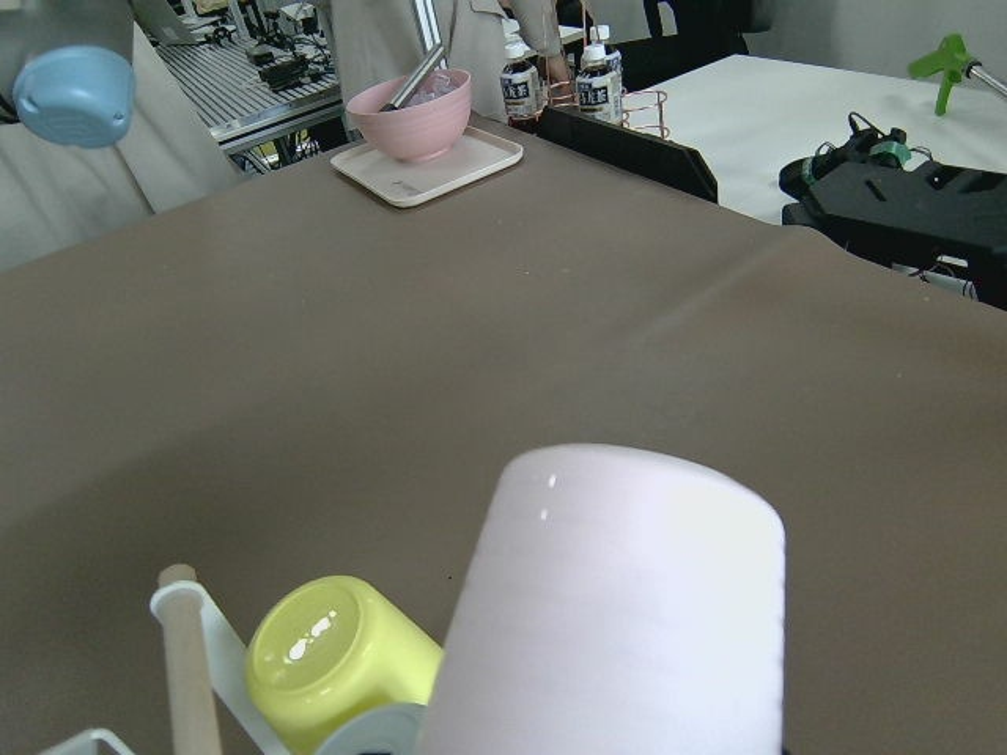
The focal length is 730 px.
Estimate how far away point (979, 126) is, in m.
1.09
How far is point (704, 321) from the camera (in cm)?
65.5
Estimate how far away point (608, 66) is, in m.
1.08
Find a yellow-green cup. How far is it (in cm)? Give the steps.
Location: (337, 653)
Opposite edges: (249, 694), (413, 622)
Size in pixels = sqrt((413 - 249)**2 + (694 - 622)**2) = 179 px
Physical size ~ 6.4 cm
Distance = focal length * physical size / size in pixels = 730 * 6.4 / 179 = 26.1 cm
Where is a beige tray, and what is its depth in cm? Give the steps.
Location: (406, 184)
Opposite edges: (354, 180), (522, 153)
Size in pixels = sqrt((522 - 354)**2 + (180 - 153)**2) = 170 px
Physical size ~ 26.4 cm
Distance = focal length * physical size / size in pixels = 730 * 26.4 / 170 = 113.4 cm
